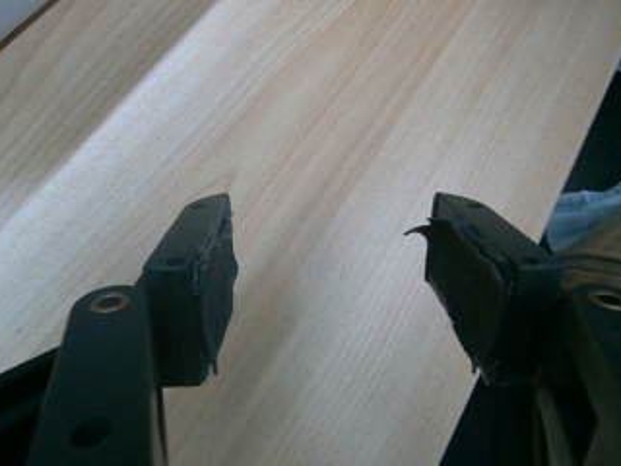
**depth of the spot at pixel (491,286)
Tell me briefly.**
The spot at pixel (491,286) appears at a camera distance of 7.9 centimetres.

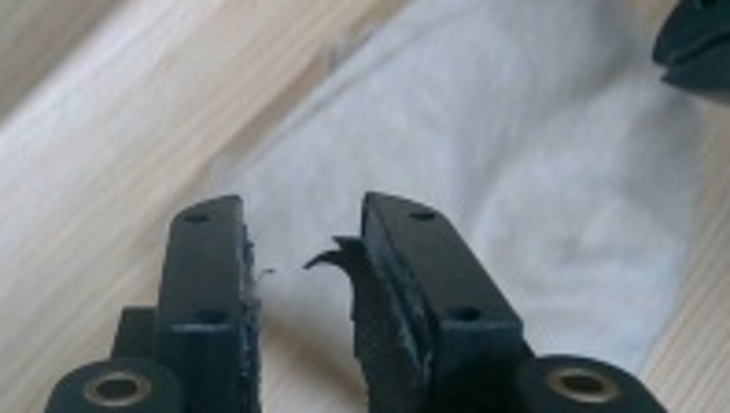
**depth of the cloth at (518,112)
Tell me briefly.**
The cloth at (518,112) appears at a camera distance of 16.4 centimetres.

